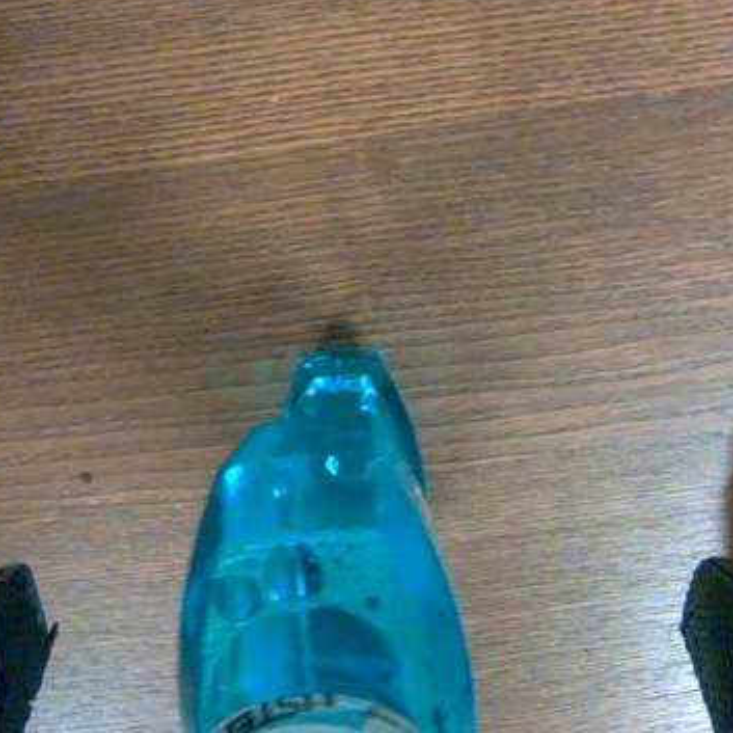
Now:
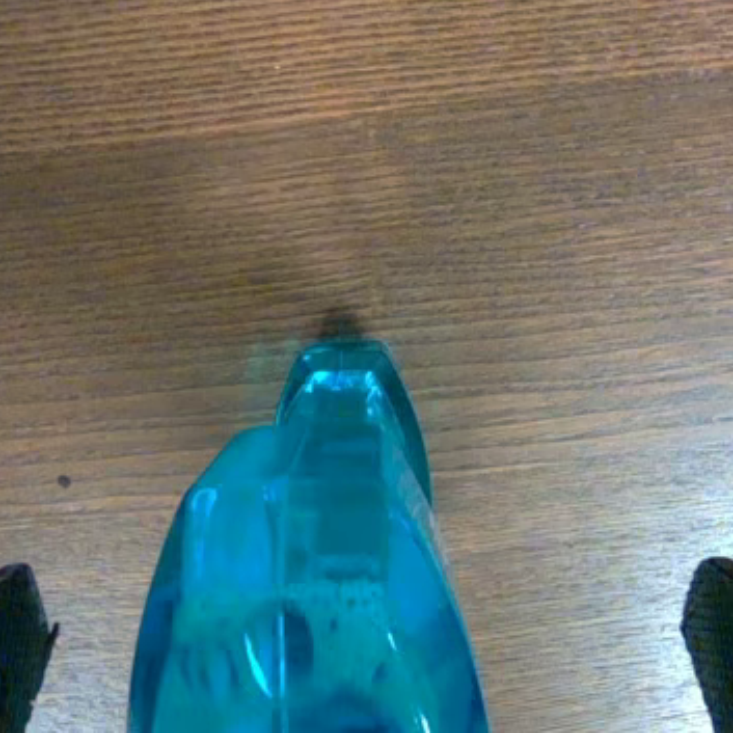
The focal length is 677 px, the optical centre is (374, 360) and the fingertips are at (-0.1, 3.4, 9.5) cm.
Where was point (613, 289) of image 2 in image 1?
[585, 293]
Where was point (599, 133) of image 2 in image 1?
[566, 152]
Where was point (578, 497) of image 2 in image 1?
[558, 487]
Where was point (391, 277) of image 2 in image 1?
[381, 285]
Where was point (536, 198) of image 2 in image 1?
[512, 211]
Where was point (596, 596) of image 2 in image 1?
[579, 582]
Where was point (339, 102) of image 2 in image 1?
[330, 130]
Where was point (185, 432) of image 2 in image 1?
[196, 431]
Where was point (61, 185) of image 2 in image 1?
[84, 209]
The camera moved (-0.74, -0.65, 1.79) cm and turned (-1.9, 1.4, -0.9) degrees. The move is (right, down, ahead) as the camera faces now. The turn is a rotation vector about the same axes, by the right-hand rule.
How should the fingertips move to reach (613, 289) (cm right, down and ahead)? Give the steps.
In image 1: (585, 293)
Lens distortion: small
Corrected for the turn = (585, 293) rotated by (1.9, -1.4, 0.9) degrees = (569, 274)
Shift in x = 569 − 613 = -44 px
Pixels from centre = 569 − 374 = 195 px
Depth = (focal length × move right − pixels from centre × move ahead) ÷ shift = (677 × (-0.74) − 195 × 1.79) ÷ (-44) = (-500.98 − 349.05) ÷ (-44) = -850.03 ÷ (-44) = 19.3 cm
Right of the camera = (x − centre x) × depth ÷ focal length = (613 − 374) × 19.3 ÷ 677 = 6.8 cm
Down from the camera = (y − centre y) × depth ÷ focal length = (289 − 360) × 19.3 ÷ 677 = -2.0 cm
From the fingertips = (right, down, depth) − fingertips = (6.8, -2.0, 19.3) − (-0.1, 3.4, 9.5) = (6.9, -5.4, 9.8) cm
Between the fingers? no
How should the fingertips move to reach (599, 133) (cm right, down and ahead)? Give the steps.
In image 1: (566, 152)
Lens distortion: small
Corrected for the turn = (566, 152) rotated by (1.9, -1.4, 0.9) degrees = (554, 132)
Shift in x = 554 − 599 = -45 px
Pixels from centre = 554 − 374 = 180 px
Depth = (focal length × move right − pixels from centre × move ahead) ÷ shift = (677 × (-0.74) − 180 × 1.79) ÷ (-45) = (-500.98 − 322.2) ÷ (-45) = -823.18 ÷ (-45) = 18.3 cm
Right of the camera = (x − centre x) × depth ÷ focal length = (599 − 374) × 18.3 ÷ 677 = 6.1 cm
Down from the camera = (y − centre y) × depth ÷ focal length = (133 − 360) × 18.3 ÷ 677 = -6.1 cm
From the fingertips = (right, down, depth) − fingertips = (6.1, -6.1, 18.3) − (-0.1, 3.4, 9.5) = (6.2, -9.5, 8.8) cm
Between the fingers? no
